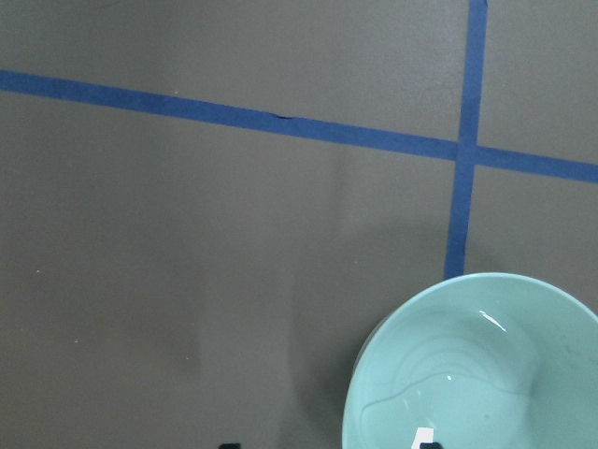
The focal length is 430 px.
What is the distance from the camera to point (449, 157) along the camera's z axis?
219 mm

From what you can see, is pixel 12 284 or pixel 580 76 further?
pixel 580 76

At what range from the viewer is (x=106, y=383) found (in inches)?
7.93

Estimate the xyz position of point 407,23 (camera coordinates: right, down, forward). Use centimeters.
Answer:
(5.6, -10.4, 22.3)

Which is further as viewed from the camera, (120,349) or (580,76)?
(580,76)

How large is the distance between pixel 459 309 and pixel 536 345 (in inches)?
1.59

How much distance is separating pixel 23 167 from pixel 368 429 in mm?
204

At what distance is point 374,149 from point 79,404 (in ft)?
0.607

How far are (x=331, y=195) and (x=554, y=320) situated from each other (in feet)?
0.371

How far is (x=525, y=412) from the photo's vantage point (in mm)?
209

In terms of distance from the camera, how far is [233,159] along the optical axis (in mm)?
212

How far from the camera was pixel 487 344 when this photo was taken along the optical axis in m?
0.209

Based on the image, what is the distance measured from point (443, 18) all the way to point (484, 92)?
0.144 ft

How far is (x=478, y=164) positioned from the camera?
220 millimetres

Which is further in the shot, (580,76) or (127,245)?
(580,76)

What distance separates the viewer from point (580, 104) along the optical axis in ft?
0.741

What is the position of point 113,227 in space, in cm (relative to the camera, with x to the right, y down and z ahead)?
(-8.8, 0.1, 20.6)

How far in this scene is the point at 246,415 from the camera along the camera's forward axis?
0.204 meters

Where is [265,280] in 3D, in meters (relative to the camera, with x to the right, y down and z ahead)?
(-0.016, 0.026, 0.209)

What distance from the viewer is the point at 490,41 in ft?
0.738

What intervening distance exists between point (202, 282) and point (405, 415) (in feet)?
0.378
